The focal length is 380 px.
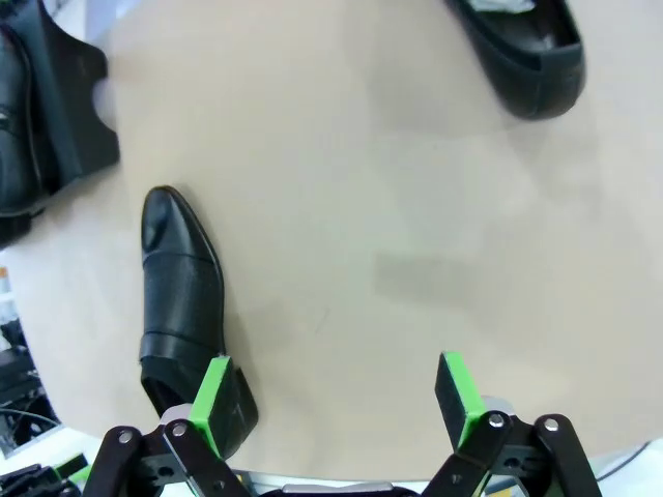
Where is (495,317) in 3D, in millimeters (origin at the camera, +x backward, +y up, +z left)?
(-274, -48, -129)

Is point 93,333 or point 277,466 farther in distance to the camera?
point 93,333

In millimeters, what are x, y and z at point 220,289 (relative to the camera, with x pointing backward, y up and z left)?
(-344, -31, 105)

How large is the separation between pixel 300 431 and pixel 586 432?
28.1 centimetres

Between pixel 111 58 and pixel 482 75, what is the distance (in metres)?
0.427

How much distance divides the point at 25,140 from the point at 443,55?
16.53 inches

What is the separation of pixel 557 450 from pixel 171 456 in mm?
100

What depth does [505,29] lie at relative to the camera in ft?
0.639

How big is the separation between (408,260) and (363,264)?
3.8 cm

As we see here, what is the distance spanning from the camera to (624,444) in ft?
0.795

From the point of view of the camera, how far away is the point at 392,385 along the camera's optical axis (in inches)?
12.37

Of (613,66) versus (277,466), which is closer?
(613,66)

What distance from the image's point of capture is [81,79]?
0.332 m

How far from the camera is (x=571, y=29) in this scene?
0.150 meters

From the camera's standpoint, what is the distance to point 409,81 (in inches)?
10.45

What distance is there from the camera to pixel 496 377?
0.280m

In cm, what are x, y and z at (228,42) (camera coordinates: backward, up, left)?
(-31.2, 20.5, 9.9)

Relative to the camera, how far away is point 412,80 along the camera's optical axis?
0.265m

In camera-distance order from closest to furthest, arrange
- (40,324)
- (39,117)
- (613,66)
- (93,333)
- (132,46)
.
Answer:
(613,66)
(39,117)
(132,46)
(93,333)
(40,324)

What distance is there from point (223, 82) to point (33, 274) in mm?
506

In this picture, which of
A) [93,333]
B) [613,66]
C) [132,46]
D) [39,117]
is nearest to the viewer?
[613,66]

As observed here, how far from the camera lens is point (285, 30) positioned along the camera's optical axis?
0.955 ft

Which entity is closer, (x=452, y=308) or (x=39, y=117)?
(x=452, y=308)
